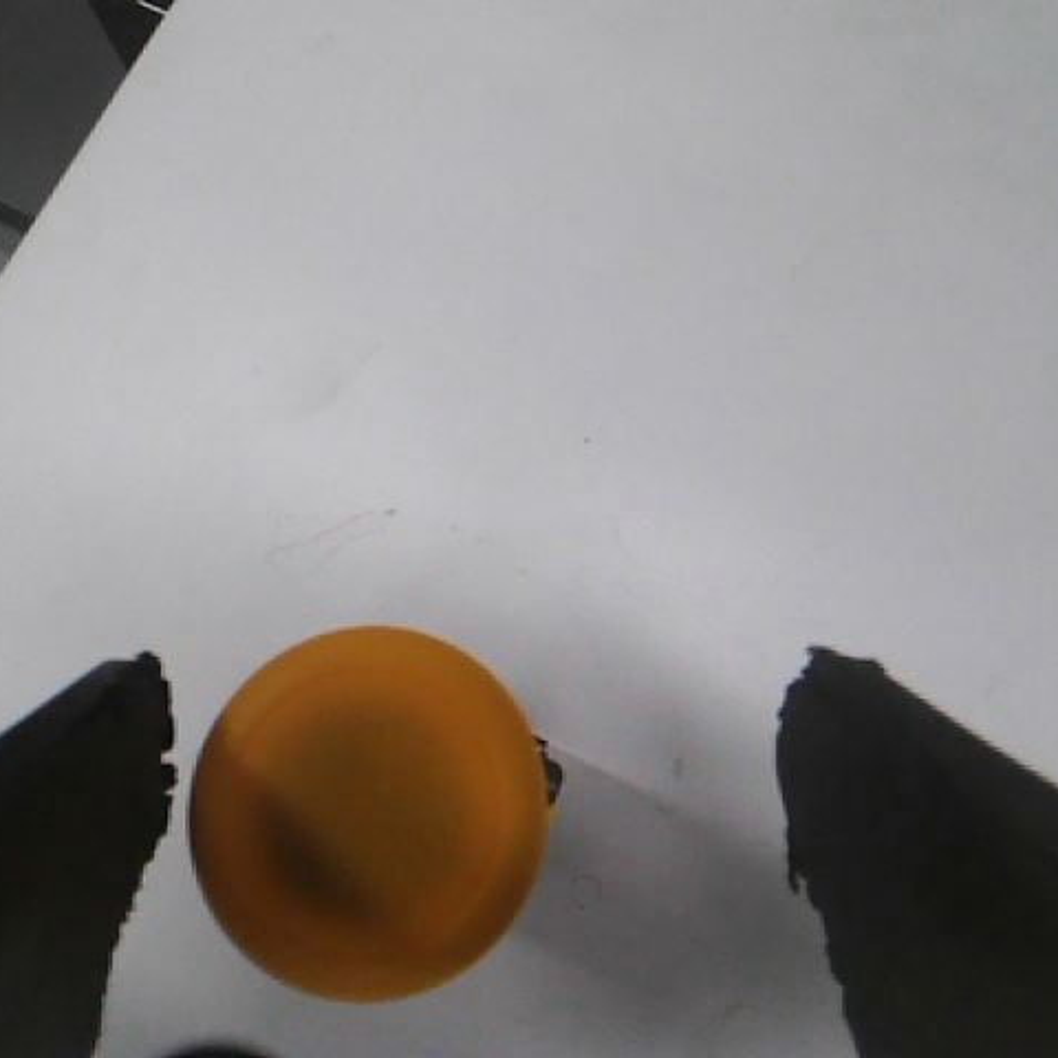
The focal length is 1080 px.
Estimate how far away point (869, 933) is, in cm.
10.3
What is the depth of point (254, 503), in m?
0.201
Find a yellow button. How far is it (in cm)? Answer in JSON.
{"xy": [369, 805], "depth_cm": 11.5}
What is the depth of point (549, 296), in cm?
21.1
